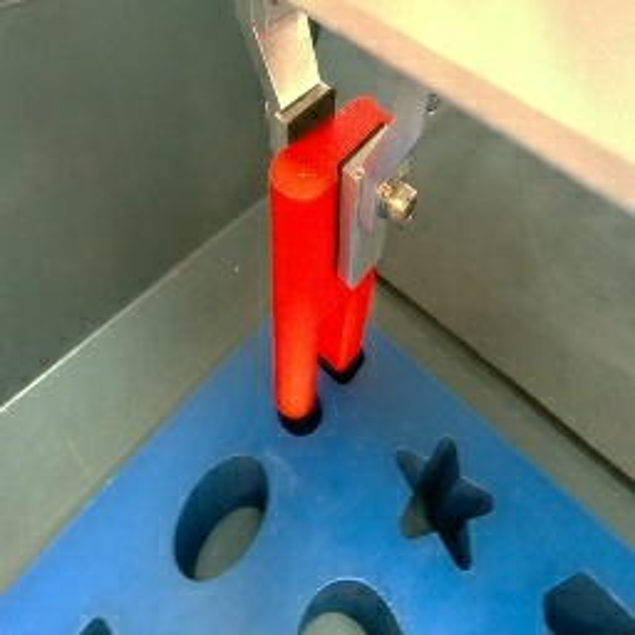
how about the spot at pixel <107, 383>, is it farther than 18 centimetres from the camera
yes
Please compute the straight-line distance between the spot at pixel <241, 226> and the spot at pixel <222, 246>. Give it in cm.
approx. 2.5 centimetres
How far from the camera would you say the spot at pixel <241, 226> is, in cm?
approx. 33.2 centimetres
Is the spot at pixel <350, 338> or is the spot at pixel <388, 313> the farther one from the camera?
the spot at pixel <388, 313>
